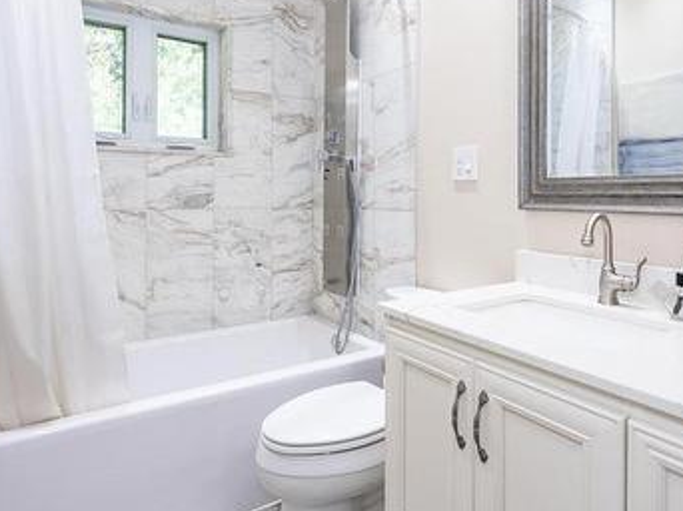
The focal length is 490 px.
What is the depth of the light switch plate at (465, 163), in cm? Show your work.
Opposite edges: (465, 144), (465, 182)
Physical size ~ 13.1 cm
Size in the image = 182 - 144 = 38 px
Depth = focal length * physical size / size in the image = 490 * 13.1 / 38 = 168.9 cm
